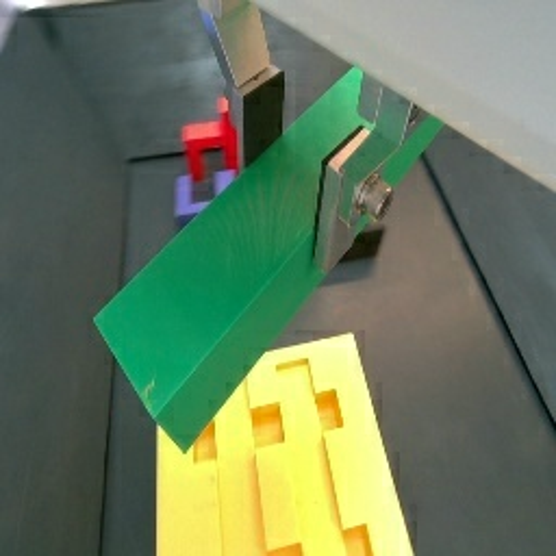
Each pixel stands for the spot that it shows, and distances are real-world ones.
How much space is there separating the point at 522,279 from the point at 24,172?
689 millimetres

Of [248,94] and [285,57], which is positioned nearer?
[248,94]

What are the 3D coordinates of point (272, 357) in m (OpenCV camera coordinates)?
(0.001, 0.066, 0.392)

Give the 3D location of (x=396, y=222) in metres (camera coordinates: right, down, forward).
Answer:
(0.206, -0.072, 0.559)

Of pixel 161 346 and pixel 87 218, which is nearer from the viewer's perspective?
pixel 161 346

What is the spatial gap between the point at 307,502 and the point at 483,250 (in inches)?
15.75

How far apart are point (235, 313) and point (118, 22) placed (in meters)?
0.607

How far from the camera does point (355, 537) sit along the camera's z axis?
332mm

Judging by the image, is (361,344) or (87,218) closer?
(361,344)

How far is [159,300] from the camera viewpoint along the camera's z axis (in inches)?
4.87

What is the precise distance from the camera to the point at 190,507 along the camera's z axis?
1.054 ft

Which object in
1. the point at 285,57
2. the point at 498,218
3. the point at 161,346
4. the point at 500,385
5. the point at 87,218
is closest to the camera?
the point at 161,346

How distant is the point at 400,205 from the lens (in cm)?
57.7

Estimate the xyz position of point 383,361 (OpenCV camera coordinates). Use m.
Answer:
(0.148, 0.080, 0.449)

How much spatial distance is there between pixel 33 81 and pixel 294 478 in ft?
1.825

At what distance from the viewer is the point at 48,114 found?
0.504 m

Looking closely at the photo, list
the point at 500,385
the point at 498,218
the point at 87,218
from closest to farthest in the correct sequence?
the point at 500,385 → the point at 87,218 → the point at 498,218

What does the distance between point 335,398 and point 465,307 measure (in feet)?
0.804

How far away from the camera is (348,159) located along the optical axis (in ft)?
0.378

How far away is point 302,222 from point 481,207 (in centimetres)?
54.9

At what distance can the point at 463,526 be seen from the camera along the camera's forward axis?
0.363 meters

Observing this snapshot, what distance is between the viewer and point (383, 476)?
0.336m

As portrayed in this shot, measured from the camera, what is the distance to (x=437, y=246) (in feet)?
1.764
